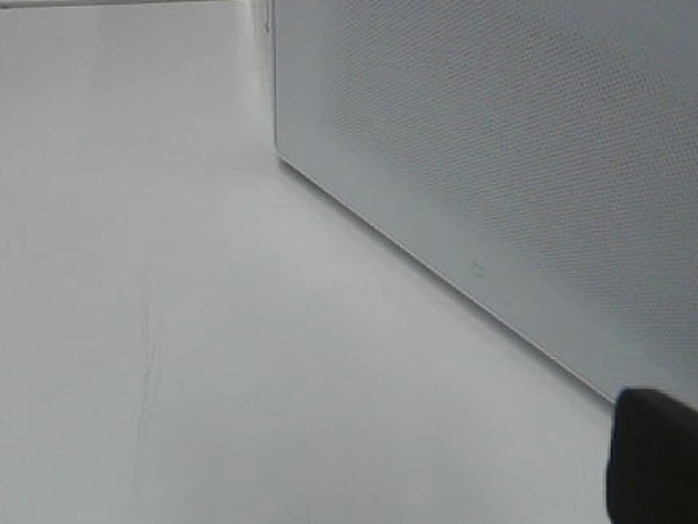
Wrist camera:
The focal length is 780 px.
- Quick one: depth of the perforated white panel at (544, 129)?
- 34.5 centimetres
- How far from the camera would you say point (422, 319) is?
- 45.3 centimetres
- How far off is point (86, 40) from whoever took this picture?
- 61.6 centimetres
- I'm trying to tell which is farther from the camera, point (240, 11) or point (129, 312).
- point (240, 11)
- Range to point (262, 246)?
- 48.4 centimetres
